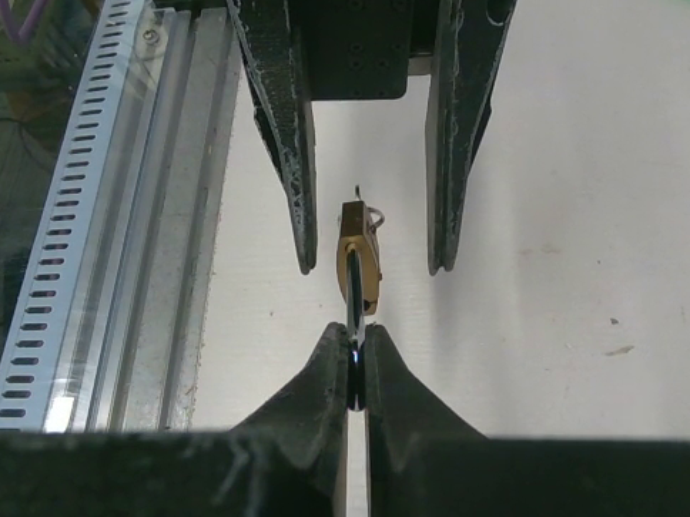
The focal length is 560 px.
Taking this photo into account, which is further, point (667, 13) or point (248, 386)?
point (667, 13)

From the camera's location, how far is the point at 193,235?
35.9 cm

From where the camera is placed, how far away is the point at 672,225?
0.311 meters

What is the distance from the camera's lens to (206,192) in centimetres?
37.1

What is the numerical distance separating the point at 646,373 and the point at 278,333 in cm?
19.9

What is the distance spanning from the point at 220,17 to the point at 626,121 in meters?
0.307

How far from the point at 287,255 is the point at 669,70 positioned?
0.900 feet

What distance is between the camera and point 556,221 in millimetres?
323

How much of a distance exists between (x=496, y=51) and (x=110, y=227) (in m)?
0.292

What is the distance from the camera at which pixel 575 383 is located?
11.16 inches

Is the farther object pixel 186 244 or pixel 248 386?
pixel 186 244

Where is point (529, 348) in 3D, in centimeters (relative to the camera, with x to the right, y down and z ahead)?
(10.0, 4.9, 29.5)

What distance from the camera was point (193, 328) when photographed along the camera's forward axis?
1.088 feet

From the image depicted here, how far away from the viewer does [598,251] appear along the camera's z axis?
31.1 centimetres

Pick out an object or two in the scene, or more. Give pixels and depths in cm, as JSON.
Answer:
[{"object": "aluminium rail", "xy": [120, 184], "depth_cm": 38.4}, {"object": "padlock", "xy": [359, 248], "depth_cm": 17.1}]

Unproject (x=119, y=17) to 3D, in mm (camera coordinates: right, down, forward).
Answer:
(-182, -194, 455)

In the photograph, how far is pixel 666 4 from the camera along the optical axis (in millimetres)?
377

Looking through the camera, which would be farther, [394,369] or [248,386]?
[248,386]
